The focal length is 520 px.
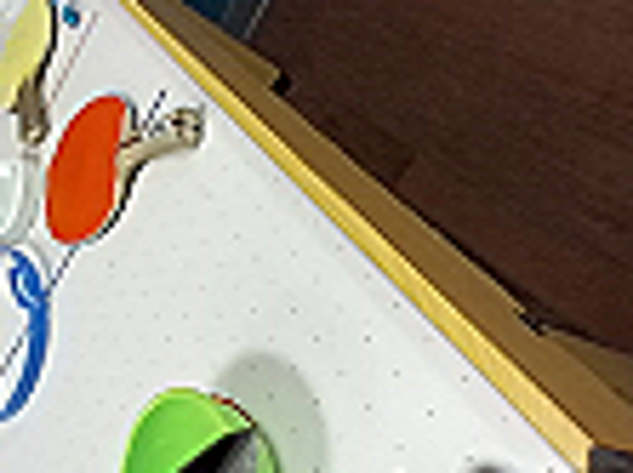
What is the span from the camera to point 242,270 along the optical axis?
0.361 meters

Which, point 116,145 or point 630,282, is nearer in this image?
point 116,145

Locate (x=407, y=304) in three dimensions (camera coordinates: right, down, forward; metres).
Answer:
(0.049, 0.036, 0.272)

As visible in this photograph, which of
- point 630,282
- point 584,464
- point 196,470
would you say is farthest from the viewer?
point 630,282

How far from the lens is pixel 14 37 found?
0.735 m

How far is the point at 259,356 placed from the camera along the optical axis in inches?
13.23

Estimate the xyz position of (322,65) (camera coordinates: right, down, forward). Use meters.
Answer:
(0.018, -0.488, 1.458)

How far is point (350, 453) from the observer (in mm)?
279

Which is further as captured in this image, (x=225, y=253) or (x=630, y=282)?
(x=630, y=282)

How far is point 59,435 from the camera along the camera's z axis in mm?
479

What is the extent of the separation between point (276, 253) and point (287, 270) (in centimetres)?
1.7

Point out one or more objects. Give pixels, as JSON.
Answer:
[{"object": "green bowl", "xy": [185, 447]}]

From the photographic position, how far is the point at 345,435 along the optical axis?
28.3cm

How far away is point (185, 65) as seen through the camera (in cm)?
42.9

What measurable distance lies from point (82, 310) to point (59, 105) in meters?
0.269

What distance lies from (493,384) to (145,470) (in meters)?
0.225

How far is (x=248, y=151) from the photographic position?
1.250 feet

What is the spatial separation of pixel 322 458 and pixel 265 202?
168 mm
